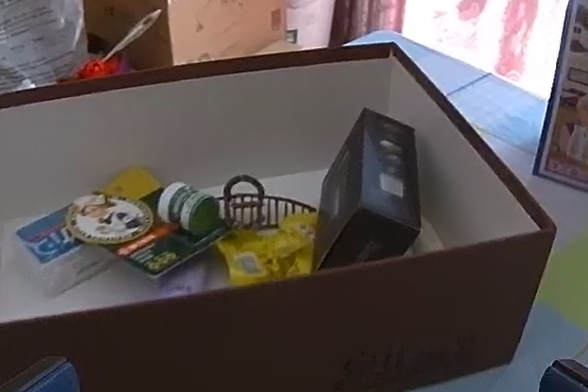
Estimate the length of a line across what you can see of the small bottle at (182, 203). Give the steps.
Actual span: about 4.8 cm
Opposite edges: (162, 192), (220, 226)
Span in pixels = sqrt((220 - 162)^2 + (226 - 192)^2) = 67 px
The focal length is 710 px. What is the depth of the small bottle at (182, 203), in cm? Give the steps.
Distance = focal length * actual span / span in pixels = 710 * 4.8 / 67 = 50.9 cm
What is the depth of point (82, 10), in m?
1.24
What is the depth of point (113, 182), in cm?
54.7
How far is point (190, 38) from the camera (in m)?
1.35
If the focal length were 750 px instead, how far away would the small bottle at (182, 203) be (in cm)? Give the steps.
Distance = focal length * actual span / span in pixels = 750 * 4.8 / 67 = 53.7 cm
